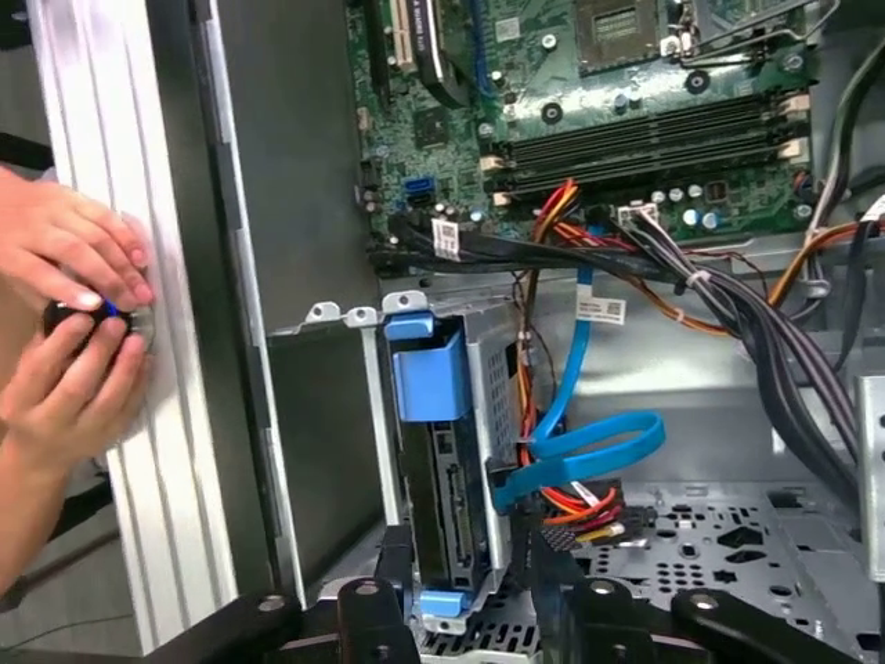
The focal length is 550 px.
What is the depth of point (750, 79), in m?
0.273
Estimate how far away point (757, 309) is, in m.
0.222
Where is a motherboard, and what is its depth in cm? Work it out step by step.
Location: (492, 100)
Edge pixels: (357, 120), (809, 120)
Size in the image = 809 − 357 = 452 px
True size ≈ 24.2 cm
Depth = focal length × true size ÷ size in the image = 550 × 24.2 ÷ 452 = 29.4 cm
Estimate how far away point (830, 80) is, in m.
0.269
